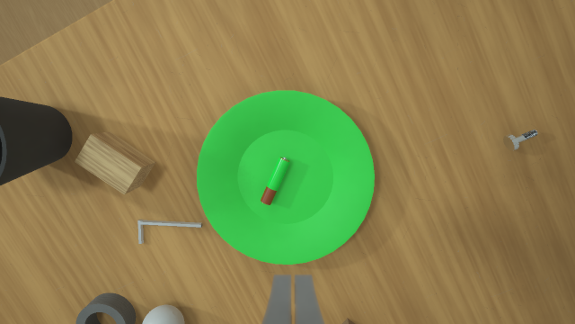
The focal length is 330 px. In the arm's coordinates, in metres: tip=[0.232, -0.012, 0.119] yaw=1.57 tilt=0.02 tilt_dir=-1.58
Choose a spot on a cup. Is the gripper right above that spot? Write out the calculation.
Cup: at (30, 138)
Spot straight below the gripper: (296, 160)
Offset right in the image ≈ -0.200 m
Offset up in the image ≈ 0.027 m
Image right, in the arm's axes = (cos(yaw), sin(yaw)) = (cos(1.57), sin(1.57)) = (0.001, 1.000)
Image up, in the arm's axes = (-sin(yaw), cos(yaw)) = (-1.000, 0.001)
Move = offset right × image right + offset up × image up = -0.200 × (0.001, 1.000) + 0.027 × (-1.000, 0.001) = (-0.027, -0.200) m
New position = tip + move = (0.232, -0.012) + (-0.027, -0.200) = (0.205, -0.212) m
Length of the move = √((-0.027)² + (-0.200)²) = 0.202 m
Lined up (within 0.02 m)? 0.202 ≥ 0.02, so no
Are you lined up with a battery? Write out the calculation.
Battery: at (275, 180)
Spot straight below the gripper: (296, 160)
Offset right in the image ≈ -0.019 m
Offset up in the image ≈ -0.016 m
Image right, in the arm's axes = (cos(yaw), sin(yaw)) = (cos(1.57), sin(1.57)) = (0.001, 1.000)
Image up, in the arm's axes = (-sin(yaw), cos(yaw)) = (-1.000, 0.001)
Move = offset right × image right + offset up × image up = -0.019 × (0.001, 1.000) + (-0.016) × (-1.000, 0.001) = (0.016, -0.019) m
New position = tip + move = (0.232, -0.012) + (0.016, -0.019) = (0.248, -0.031) m
Length of the move = √(0.016² + (-0.019)²) = 0.025 m
Lined up (within 0.02 m)? 0.025 ≥ 0.02, so no
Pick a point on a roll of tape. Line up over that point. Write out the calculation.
Roll of tape: at (108, 306)
Spot straight below the gripper: (296, 160)
Offset right in the image ≈ -0.179 m
Offset up in the image ≈ -0.137 m
Image right, in the arm's axes = (cos(yaw), sin(yaw)) = (cos(1.57), sin(1.57)) = (0.001, 1.000)
Image up, in the arm's axes = (-sin(yaw), cos(yaw)) = (-1.000, 0.001)
Move = offset right × image right + offset up × image up = -0.179 × (0.001, 1.000) + (-0.137) × (-1.000, 0.001) = (0.137, -0.179) m
New position = tip + move = (0.232, -0.012) + (0.137, -0.179) = (0.369, -0.191) m
Length of the move = √(0.137² + (-0.179)²) = 0.225 m
Already lined up (within 0.02 m)? 0.225 ≥ 0.02, so no
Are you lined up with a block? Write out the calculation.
Block: at (115, 161)
Spot straight below the gripper: (296, 160)
Offset right in the image ≈ -0.153 m
Offset up in the image ≈ 0.004 m
Image right, in the arm's axes = (cos(yaw), sin(yaw)) = (cos(1.57), sin(1.57)) = (0.001, 1.000)
Image up, in the arm's axes = (-sin(yaw), cos(yaw)) = (-1.000, 0.001)
Move = offset right × image right + offset up × image up = -0.153 × (0.001, 1.000) + 0.004 × (-1.000, 0.001) = (-0.004, -0.153) m
New position = tip + move = (0.232, -0.012) + (-0.004, -0.153) = (0.228, -0.165) m
Length of the move = √((-0.004)² + (-0.153)²) = 0.153 m
Lined up (within 0.02 m)? 0.153 ≥ 0.02, so no
